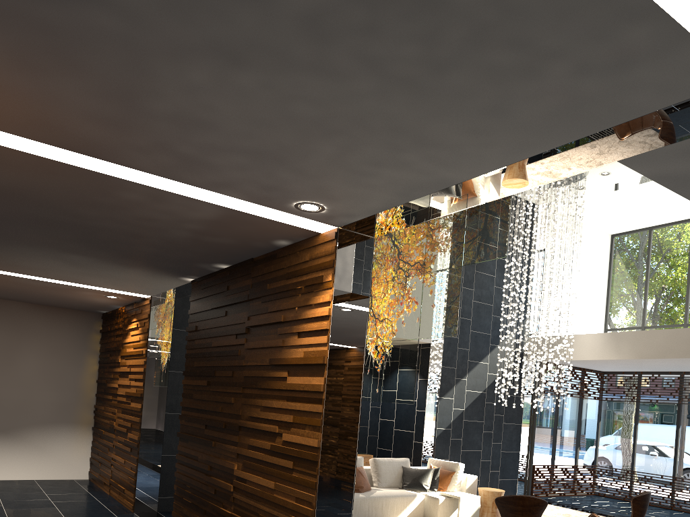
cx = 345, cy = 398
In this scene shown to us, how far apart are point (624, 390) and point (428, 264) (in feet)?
31.2

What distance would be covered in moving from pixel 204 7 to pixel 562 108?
1.33 m

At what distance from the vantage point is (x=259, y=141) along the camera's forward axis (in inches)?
106

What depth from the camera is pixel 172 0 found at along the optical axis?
1.76m

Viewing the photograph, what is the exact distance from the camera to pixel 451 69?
2.00 m

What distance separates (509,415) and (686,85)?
9827 millimetres

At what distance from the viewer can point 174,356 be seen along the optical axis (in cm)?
769

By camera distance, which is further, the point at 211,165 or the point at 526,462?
the point at 526,462

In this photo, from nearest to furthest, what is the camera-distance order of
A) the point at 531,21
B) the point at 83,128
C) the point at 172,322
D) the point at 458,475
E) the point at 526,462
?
the point at 531,21, the point at 83,128, the point at 172,322, the point at 458,475, the point at 526,462

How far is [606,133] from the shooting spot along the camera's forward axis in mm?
2360

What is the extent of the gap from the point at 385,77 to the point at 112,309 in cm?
807

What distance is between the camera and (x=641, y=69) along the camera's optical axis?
192 centimetres

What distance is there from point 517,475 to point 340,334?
8.73 metres

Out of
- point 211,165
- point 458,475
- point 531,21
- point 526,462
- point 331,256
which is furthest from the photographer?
point 526,462

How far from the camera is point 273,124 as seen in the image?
2.51 metres

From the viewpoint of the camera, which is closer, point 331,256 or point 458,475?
point 331,256

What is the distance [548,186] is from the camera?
32.3 ft

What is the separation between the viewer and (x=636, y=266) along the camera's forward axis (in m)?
12.7

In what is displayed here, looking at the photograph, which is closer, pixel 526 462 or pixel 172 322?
pixel 172 322

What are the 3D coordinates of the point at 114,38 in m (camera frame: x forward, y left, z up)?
(1.98, 0.78, 1.23)

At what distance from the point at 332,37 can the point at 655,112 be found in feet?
4.07

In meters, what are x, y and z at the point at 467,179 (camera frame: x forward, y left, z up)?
(2.94, -0.62, 1.11)

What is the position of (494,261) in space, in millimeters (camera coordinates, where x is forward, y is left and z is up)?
(11101, -2865, 2609)
